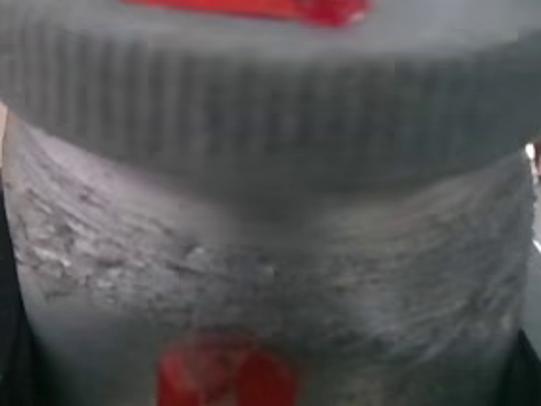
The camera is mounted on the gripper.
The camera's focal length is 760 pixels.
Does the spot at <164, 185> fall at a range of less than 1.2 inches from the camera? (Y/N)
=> N
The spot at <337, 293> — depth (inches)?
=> 2.3 inches
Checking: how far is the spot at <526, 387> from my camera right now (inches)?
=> 2.7 inches
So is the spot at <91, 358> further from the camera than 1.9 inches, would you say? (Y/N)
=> Y
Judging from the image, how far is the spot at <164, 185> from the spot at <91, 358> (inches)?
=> 0.7 inches
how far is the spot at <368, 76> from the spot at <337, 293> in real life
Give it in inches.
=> 0.6 inches
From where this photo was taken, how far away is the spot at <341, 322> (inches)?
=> 2.3 inches
